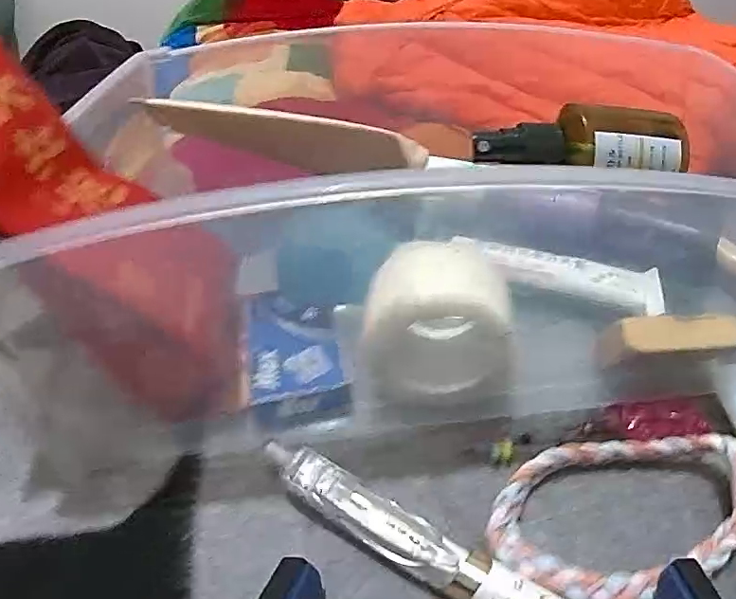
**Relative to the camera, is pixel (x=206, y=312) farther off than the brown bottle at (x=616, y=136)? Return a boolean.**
False

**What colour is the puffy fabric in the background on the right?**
The puffy fabric is bright orange.

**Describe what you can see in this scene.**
A clear plastic bin holds a mix of small items, including a spray bottle, a roll of white tape and a blue box. In front of it, a braided rope ring and a shiny wrapped stick-like object lie on a grey surface. Colourful fabrics are heaped behind the bin, and a red cloth with yellowish patterns hangs over its left side.

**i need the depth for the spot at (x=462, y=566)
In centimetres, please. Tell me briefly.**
Around 11.1 cm.

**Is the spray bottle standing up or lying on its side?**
The spray bottle is lying on its side.

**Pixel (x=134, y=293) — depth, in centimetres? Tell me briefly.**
About 11.3 cm from the camera.

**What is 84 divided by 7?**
84 divided by 7 is 12.

